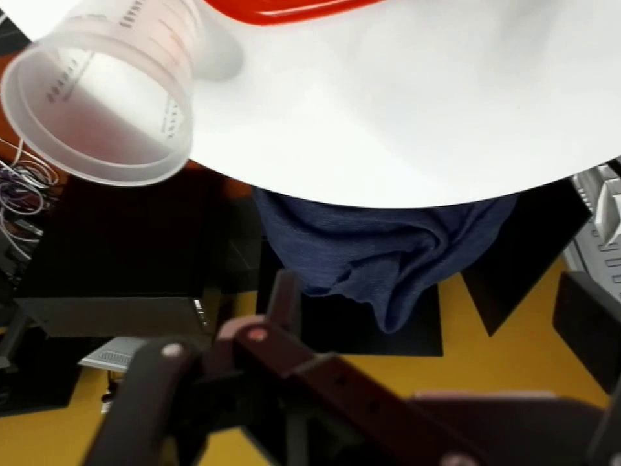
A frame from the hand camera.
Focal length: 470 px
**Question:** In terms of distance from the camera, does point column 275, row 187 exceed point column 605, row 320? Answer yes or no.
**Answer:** Yes

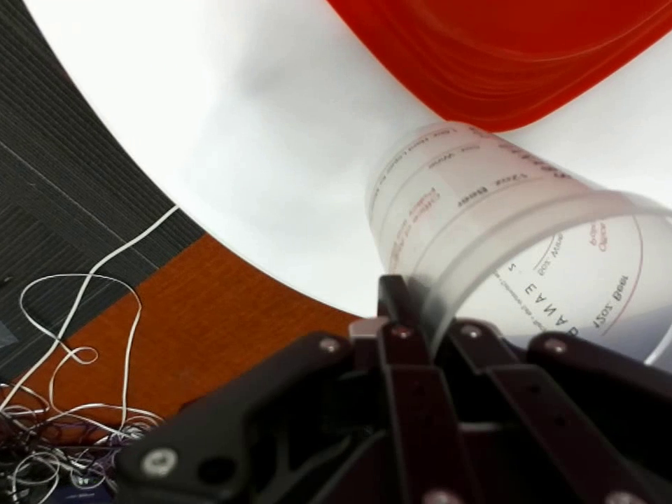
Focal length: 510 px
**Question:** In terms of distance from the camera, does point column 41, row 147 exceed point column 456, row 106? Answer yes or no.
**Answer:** Yes

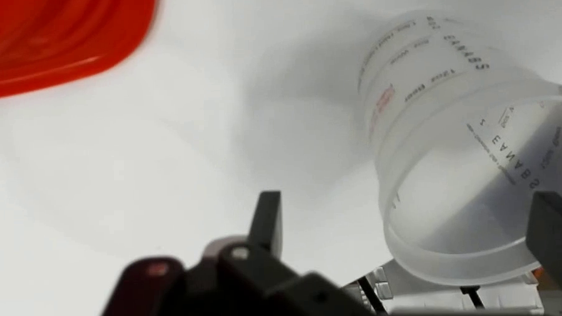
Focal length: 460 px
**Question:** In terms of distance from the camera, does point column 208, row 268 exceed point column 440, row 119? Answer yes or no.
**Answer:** No

